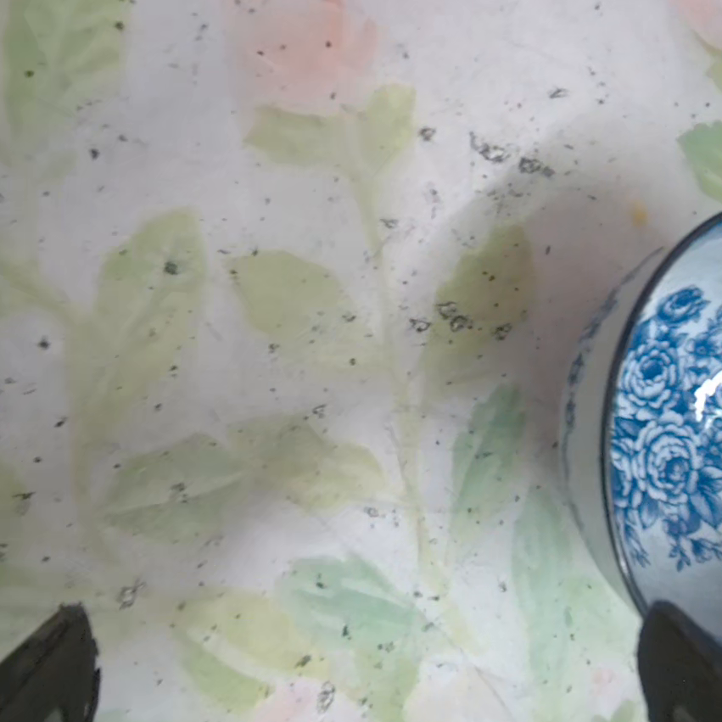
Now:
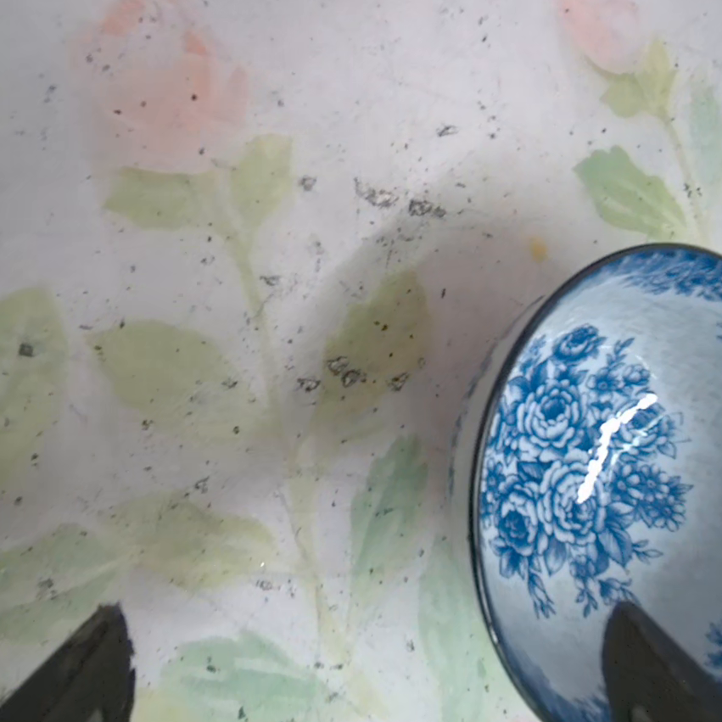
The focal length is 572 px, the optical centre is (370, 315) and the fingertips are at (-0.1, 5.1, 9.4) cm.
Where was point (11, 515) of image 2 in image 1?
[151, 420]
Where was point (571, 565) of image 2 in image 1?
[663, 522]
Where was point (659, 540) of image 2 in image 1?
out of view
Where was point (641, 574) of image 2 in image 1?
out of view
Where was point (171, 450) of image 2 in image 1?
[294, 375]
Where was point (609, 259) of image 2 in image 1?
out of view
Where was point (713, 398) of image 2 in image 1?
out of view
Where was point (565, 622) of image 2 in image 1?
[660, 573]
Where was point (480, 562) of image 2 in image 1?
[598, 497]
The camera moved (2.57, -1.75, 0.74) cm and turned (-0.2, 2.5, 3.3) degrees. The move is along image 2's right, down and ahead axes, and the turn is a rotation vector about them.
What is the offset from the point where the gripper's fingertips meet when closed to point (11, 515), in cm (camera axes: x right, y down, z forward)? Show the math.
Same point in image 1: (151, 420)
Lens distortion: small
With the camera's turn undone = (151, 420) rotated by (0.2, -2.5, -3.3) degrees = (129, 433)
Shift in x = 129 - 11 = 118 px
Pixels from centre = 129 - 370 = -241 px
Depth = (focal length * move right - pixels from centre * move ahead) / shift = (572 * 2.57 - (-241) * 0.74) / 118 = (1470.04 - (-178.34)) / 118 = 1648.38 / 118 = 14.0 cm
Right of the camera ≈ -8.8 cm
Down from the camera ≈ 4.6 cm
Offset = (right, down, depth) - fingertips = (-8.8, 4.6, 14.0) - (-0.1, 5.1, 9.4) = (-8.7, -0.5, 4.6) cm
If I closed now, would that point be between the fingertips? no
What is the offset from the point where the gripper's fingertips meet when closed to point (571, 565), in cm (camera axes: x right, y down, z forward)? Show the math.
Same point in image 1: (663, 522)
Lens distortion: small
With the camera's turn undone = (663, 522) rotated by (0.2, -2.5, -3.3) degrees = (643, 499)
Shift in x = 643 - 571 = 72 px
Pixels from centre = 643 - 370 = 273 px
Depth = (focal length * move right - pixels from centre * move ahead) / shift = (572 * 2.57 - 273 * 0.74) / 72 = (1470.04 - 202.02) / 72 = 1268.02 / 72 = 17.6 cm
Right of the camera ≈ 6.2 cm
Down from the camera ≈ 7.2 cm
Offset = (right, down, depth) - fingertips = (6.2, 7.2, 17.6) - (-0.1, 5.1, 9.4) = (6.3, 2.1, 8.2) cm
If I closed now, would that point be between the fingertips? no
